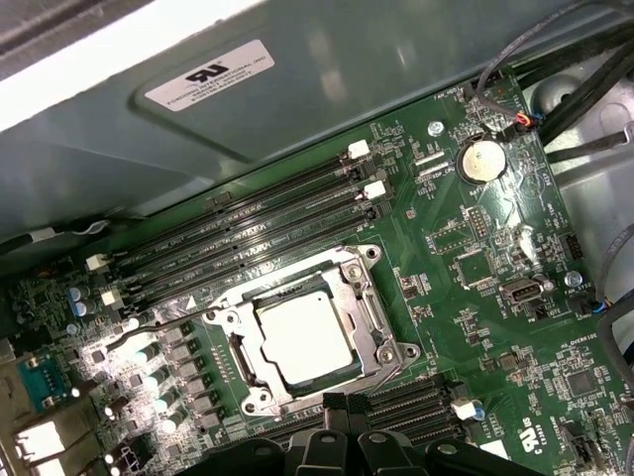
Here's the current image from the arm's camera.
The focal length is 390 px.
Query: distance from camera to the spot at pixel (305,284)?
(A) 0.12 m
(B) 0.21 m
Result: B
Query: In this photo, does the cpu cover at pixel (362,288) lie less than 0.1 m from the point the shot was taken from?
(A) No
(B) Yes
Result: A
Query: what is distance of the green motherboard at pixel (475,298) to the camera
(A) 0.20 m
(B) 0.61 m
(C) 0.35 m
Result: A
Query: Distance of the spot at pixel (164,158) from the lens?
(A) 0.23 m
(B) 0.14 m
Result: B
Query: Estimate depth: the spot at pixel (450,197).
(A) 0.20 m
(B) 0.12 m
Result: A
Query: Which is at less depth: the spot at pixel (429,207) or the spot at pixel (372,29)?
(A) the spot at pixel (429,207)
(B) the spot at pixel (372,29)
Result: B
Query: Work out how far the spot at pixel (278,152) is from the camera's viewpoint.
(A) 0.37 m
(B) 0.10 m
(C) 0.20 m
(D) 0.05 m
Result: C
